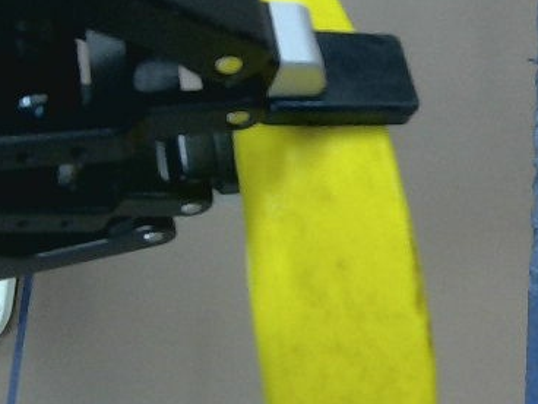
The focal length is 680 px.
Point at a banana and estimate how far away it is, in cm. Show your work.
Pixel: (341, 281)
Opposite edges: (253, 323), (424, 303)
Size in pixels = √((424 - 253)² + (323 - 303)²) = 172 px
Actual size ≈ 3.8 cm
Distance from the camera = focal length · actual size / size in pixels = 680 · 3.8 / 172 = 15.0 cm
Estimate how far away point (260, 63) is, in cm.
13.1
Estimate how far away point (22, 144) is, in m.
0.12
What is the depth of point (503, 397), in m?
0.35
